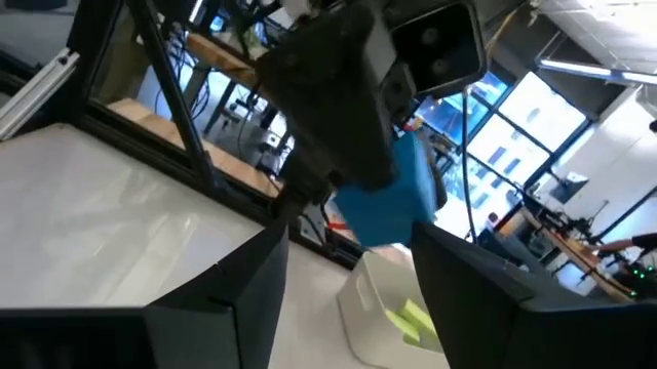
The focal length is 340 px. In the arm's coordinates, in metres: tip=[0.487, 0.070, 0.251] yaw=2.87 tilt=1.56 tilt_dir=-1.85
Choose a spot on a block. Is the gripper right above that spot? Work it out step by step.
Block: pixel (392, 193)
Spot straight below the gripper: (358, 238)
Offset right in the image ≈ 0.000 m
Offset up in the image ≈ 0.003 m
Image right, in the arm's axes = (cos(yaw), sin(yaw)) = (cos(2.87), sin(2.87)) = (-0.963, 0.268)
Image up, in the arm's axes = (-sin(yaw), cos(yaw)) = (-0.268, -0.963)
Move = offset right × image right + offset up × image up = 0.000 × (-0.963, 0.268) + 0.003 × (-0.268, -0.963) = (-0.001, -0.003) m
New position = tip + move = (0.487, 0.070) + (-0.001, -0.003) = (0.486, 0.067) m
Length of the move = √((-0.001)² + (-0.003)²) = 0.003 m
Lined up (within 0.02 m)? 0.003 < 0.02, so yes
